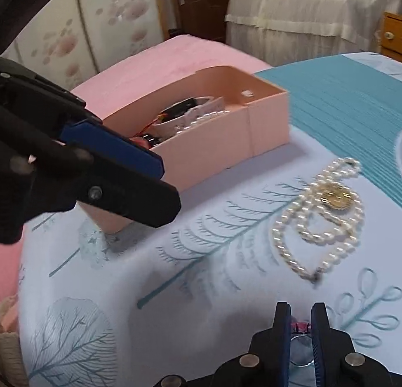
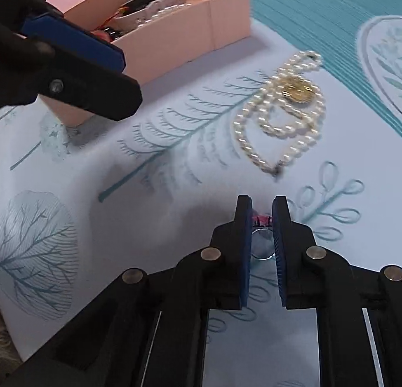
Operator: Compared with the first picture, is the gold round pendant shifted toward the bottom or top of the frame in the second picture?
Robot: top
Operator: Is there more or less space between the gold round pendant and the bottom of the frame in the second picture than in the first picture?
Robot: more
